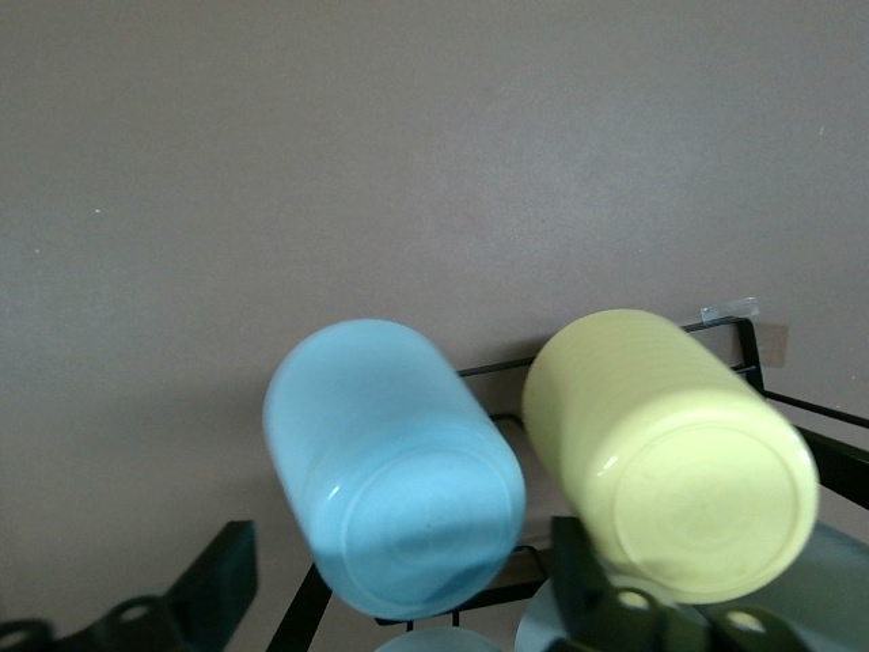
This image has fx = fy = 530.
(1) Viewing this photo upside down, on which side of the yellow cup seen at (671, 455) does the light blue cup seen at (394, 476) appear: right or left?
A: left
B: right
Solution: B: right
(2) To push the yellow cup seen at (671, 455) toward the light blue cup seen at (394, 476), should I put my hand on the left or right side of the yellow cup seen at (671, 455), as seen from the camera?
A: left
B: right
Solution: B: right
